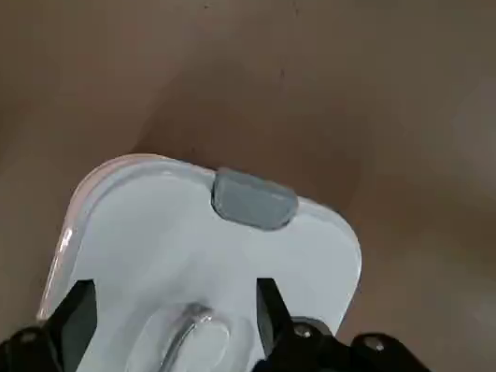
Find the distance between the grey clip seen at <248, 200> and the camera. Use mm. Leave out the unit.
269

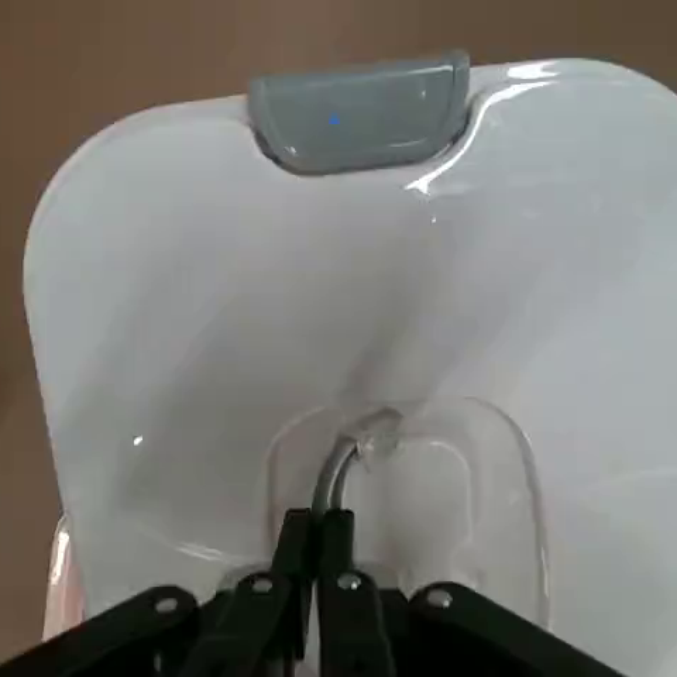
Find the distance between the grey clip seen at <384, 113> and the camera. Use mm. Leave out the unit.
154

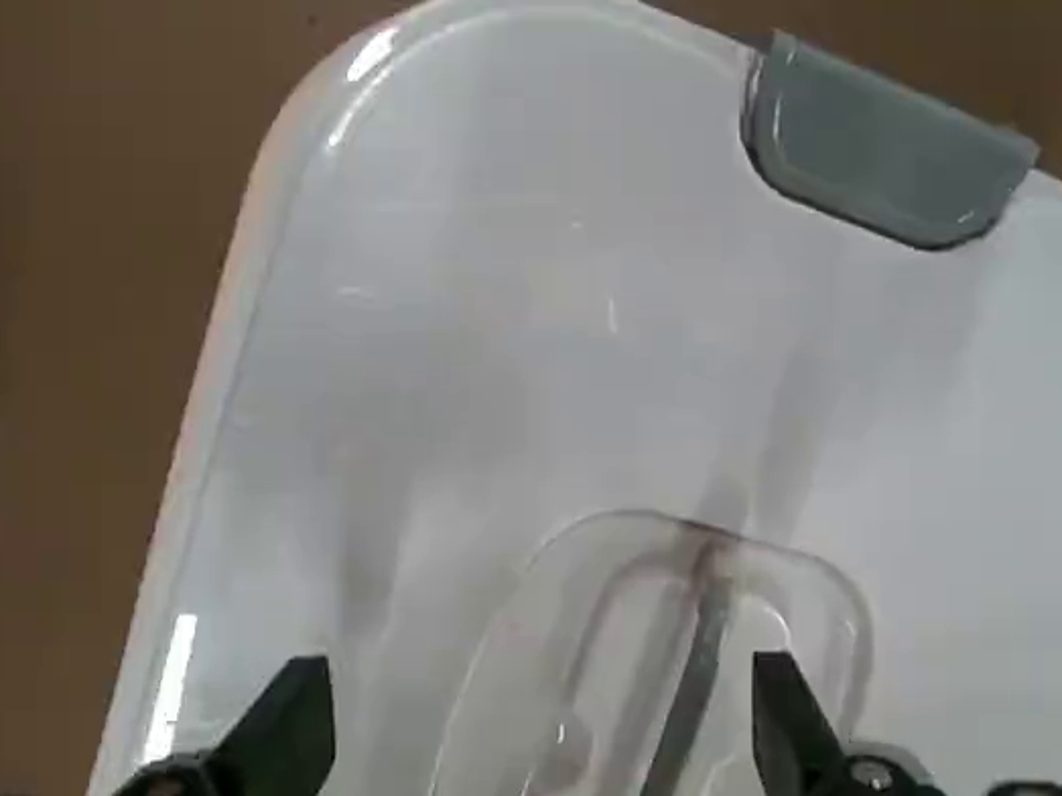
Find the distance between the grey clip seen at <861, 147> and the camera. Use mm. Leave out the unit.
166

